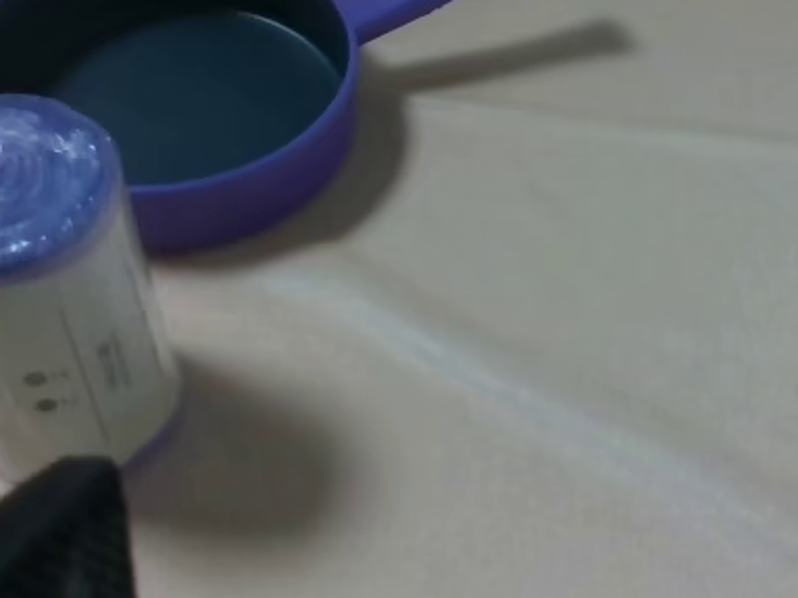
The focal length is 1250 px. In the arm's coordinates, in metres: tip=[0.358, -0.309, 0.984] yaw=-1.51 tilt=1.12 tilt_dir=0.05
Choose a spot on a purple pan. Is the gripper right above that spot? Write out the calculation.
Purple pan: pixel (155, 96)
Going straight down, the gripper lands: below the image
Error right in the image ≈ -0.163 m
Error up in the image ≈ 0.313 m
Image right, in the arm's axes = (cos(yaw), sin(yaw)) = (cos(-1.51), sin(-1.51)) = (0.061, -0.998)
Image up, in the arm's axes = (-sin(yaw), cos(yaw)) = (0.998, 0.061)
Move = error right * image right + error up * image up = -0.163 * (0.061, -0.998) + 0.313 * (0.998, 0.061) = (0.302, 0.182) m
Target = tip + move = (0.358, -0.309) + (0.302, 0.182) = (0.660, -0.127) m
Distance to move = sqrt(0.302^2 + 0.182^2) = 0.353 m
Lined up (within 0.02 m)? 0.353 >= 0.02, so no
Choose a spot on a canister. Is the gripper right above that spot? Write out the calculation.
Canister: pixel (34, 284)
Going straight down, the gripper lands: below the image
Error right in the image ≈ -0.136 m
Error up in the image ≈ 0.143 m
Image right, in the arm's axes = (cos(yaw), sin(yaw)) = (cos(-1.51), sin(-1.51)) = (0.061, -0.998)
Image up, in the arm's axes = (-sin(yaw), cos(yaw)) = (0.998, 0.061)
Move = error right * image right + error up * image up = -0.136 * (0.061, -0.998) + 0.143 * (0.998, 0.061) = (0.134, 0.144) m
Target = tip + move = (0.358, -0.309) + (0.134, 0.144) = (0.492, -0.165) m
Distance to move = sqrt(0.134^2 + 0.144^2) = 0.197 m
Lined up (within 0.02 m)? 0.197 >= 0.02, so no
